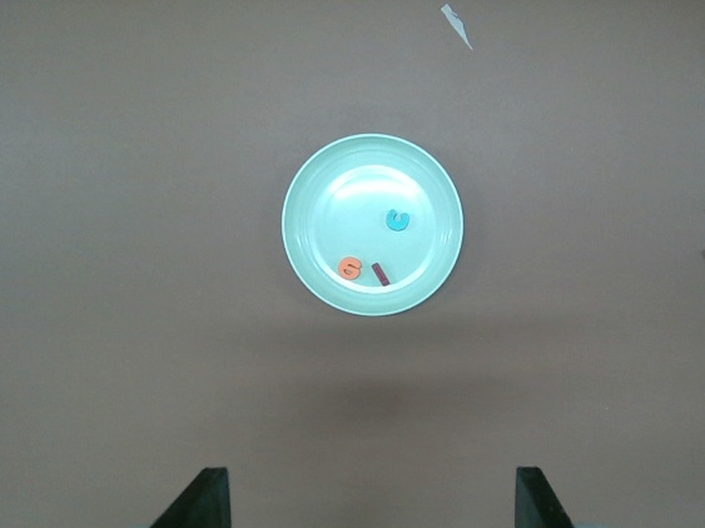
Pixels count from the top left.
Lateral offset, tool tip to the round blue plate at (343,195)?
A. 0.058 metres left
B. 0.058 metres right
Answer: A.
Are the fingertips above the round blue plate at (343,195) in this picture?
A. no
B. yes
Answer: A.
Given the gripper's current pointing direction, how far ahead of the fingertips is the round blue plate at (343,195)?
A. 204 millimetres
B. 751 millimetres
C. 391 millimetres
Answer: C.
